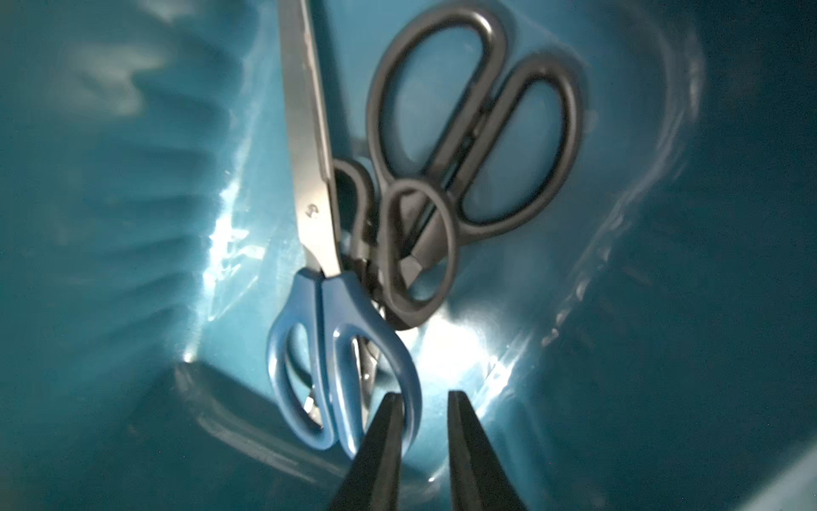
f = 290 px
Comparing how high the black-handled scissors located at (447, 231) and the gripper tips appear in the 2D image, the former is higher.
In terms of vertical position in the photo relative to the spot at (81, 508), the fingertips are further up.
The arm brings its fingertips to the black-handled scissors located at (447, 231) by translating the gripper 1.2 centimeters right, 5.2 centimeters up and 2.5 centimeters forward.
